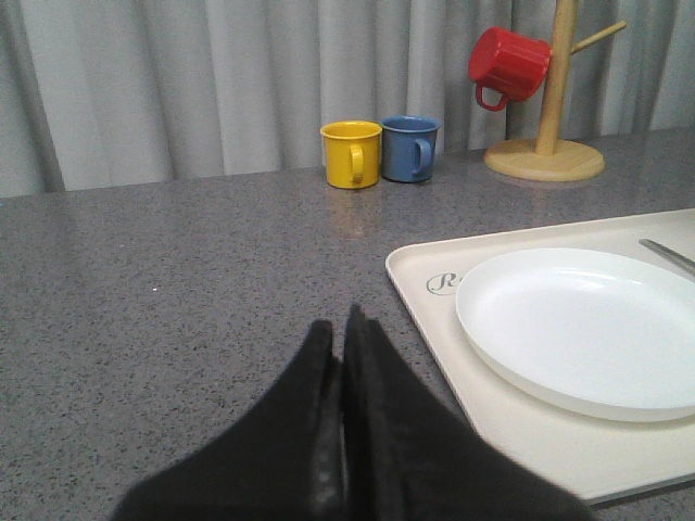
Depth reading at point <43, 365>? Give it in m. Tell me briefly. Point <43, 365> sits about 0.373 m away.
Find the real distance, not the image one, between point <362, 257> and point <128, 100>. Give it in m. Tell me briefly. Straight line: 0.367 m.
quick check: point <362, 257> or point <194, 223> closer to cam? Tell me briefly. Closer: point <362, 257>
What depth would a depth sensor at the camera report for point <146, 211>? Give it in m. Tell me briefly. About 0.616 m.
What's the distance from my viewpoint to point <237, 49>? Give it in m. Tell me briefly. 0.653 m from the camera.
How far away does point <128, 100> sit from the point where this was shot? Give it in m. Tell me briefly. Roughly 0.649 m from the viewpoint.
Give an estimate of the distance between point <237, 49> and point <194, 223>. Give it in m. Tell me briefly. I'd say 0.228 m.
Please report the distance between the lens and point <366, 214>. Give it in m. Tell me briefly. Roughly 0.587 m.
